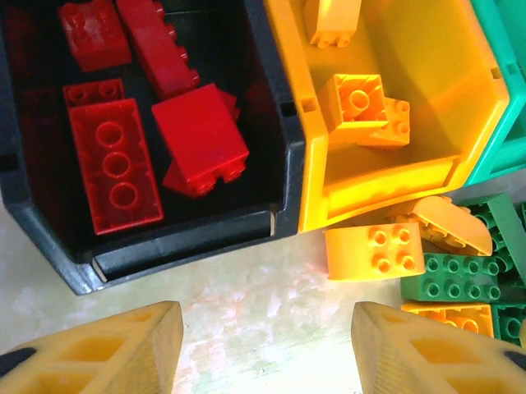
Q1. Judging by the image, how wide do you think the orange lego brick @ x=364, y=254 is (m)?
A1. 0.03 metres

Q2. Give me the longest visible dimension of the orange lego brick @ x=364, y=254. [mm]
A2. 57 millimetres

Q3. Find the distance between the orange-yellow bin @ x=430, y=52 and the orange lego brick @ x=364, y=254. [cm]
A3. 14 centimetres

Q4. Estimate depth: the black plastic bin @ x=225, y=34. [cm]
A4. 20 centimetres

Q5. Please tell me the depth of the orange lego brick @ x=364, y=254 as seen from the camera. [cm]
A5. 18 centimetres

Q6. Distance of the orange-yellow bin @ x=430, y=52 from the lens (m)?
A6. 0.20 metres

